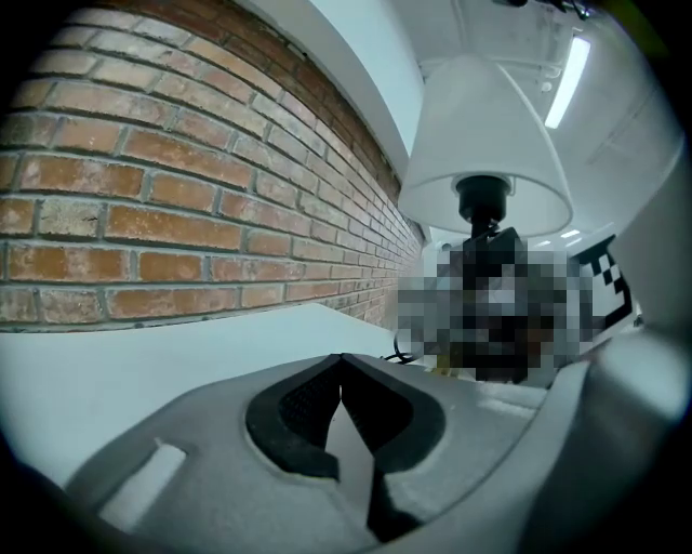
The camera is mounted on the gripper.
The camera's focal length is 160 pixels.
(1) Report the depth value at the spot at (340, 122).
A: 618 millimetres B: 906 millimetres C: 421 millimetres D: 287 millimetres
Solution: C
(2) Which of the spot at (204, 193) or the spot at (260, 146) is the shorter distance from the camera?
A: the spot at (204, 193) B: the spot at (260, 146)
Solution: A
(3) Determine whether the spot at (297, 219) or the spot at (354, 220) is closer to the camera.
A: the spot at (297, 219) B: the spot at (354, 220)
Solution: A
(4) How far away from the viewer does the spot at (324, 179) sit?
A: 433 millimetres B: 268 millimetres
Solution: A
